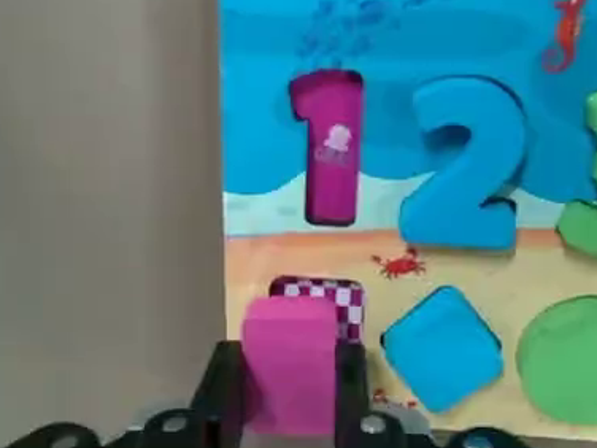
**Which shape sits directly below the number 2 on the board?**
A blue square turned like a diamond is below the number 2.

**Depth estimate for point (324, 43), please. (in centimetres)**
The depth is 12.9 cm.

**How far is the pink block at (288, 361) from where the picture was taken in centimetres?**
Its depth is about 14.8 cm.

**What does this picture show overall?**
A gripper holds a pink block over a colourful sea-themed puzzle board with number and shape pieces.

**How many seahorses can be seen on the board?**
One seahorse

**i need the depth for point (103, 37)
(in centimetres)**
14.1 cm from the camera.

**Tell me the distance between point (399, 226) and point (110, 193). (in centimetres)**
It's about 7.3 cm.

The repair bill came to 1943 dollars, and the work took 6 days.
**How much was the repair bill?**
1943 dollars

